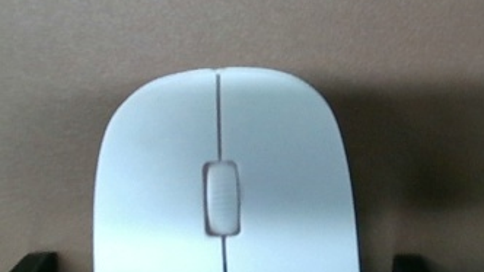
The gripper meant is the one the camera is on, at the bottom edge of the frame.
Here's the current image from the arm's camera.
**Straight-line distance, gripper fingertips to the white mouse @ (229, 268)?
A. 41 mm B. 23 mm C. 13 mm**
A

